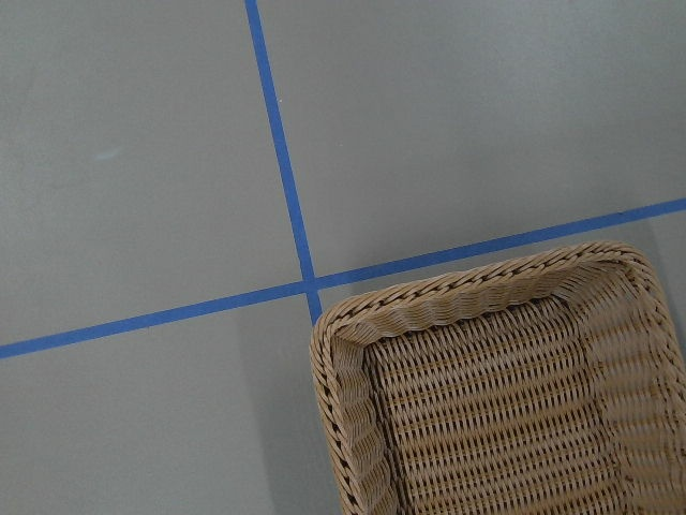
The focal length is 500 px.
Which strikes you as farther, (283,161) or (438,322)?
(283,161)

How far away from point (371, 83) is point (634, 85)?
0.233 meters

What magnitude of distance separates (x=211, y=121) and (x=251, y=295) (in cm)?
15.3

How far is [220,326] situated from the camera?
402 mm

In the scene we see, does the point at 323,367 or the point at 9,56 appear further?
the point at 9,56

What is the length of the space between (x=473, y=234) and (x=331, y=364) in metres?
0.170

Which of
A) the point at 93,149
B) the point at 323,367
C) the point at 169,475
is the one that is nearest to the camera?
the point at 323,367

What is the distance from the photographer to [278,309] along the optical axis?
405 mm

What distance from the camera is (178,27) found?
435mm

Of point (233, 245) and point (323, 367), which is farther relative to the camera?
point (233, 245)

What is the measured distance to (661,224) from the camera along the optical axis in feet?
1.386

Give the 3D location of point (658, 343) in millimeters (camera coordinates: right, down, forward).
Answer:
(215, 57, 338)

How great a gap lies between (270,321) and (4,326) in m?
0.213

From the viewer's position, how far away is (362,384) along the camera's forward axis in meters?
0.381

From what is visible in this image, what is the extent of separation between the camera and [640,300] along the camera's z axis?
1.137 ft

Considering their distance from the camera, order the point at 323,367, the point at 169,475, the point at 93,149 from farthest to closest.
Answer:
the point at 93,149 → the point at 169,475 → the point at 323,367

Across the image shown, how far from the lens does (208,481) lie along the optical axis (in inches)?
15.17

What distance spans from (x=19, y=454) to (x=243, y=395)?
178 mm

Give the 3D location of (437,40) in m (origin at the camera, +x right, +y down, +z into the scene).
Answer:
(0.084, -0.194, 0.440)

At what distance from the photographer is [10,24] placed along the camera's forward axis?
0.432 meters

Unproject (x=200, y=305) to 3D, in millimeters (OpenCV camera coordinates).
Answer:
(-115, 37, 403)

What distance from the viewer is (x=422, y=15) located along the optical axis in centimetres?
44.3

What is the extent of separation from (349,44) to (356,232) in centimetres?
16.8
